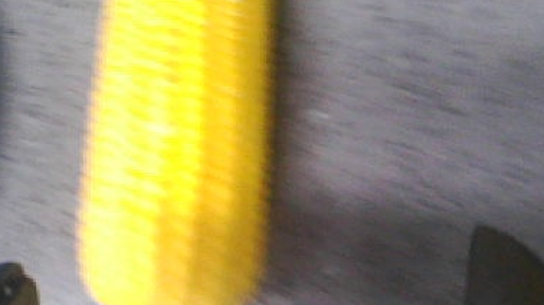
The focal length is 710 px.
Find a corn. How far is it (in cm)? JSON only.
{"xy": [171, 222], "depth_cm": 17.9}
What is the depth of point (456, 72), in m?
0.219
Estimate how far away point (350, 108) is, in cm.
22.3
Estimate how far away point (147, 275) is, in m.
0.178
